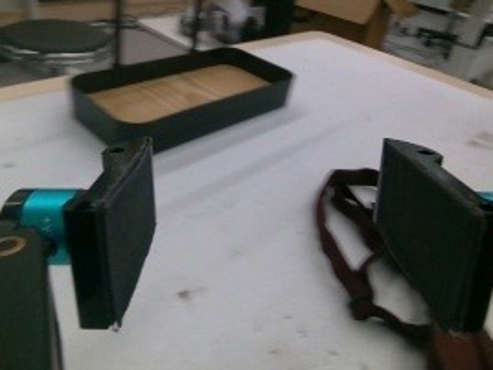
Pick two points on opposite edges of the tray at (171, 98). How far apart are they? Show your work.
Actual size: about 19.2 cm
Edge pixels: (77, 120), (289, 81)
Size in pixels = sqrt((289 - 77)^2 + (120 - 81)^2) = 216 px
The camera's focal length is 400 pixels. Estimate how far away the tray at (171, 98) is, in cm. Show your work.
Depth = focal length * actual size / size in pixels = 400 * 19.2 / 216 = 35.6 cm
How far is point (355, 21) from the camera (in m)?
1.883
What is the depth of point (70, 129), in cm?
31.3
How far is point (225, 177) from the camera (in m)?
0.287
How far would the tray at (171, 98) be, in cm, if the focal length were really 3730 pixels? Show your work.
Depth = focal length * actual size / size in pixels = 3730 * 19.2 / 216 = 331.6 cm
